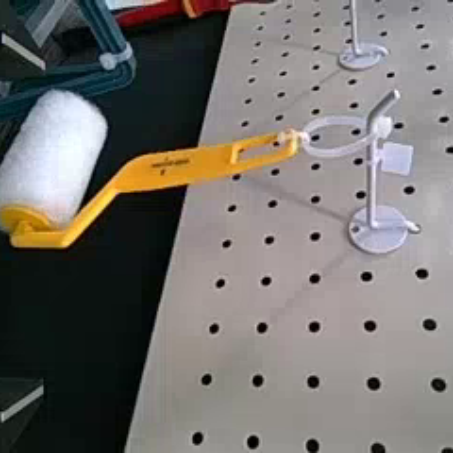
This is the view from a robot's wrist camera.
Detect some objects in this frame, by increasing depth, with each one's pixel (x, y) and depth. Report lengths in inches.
- white metal hook: [376, 227], 9.3 in
- white metal hook: [359, 55], 13.1 in

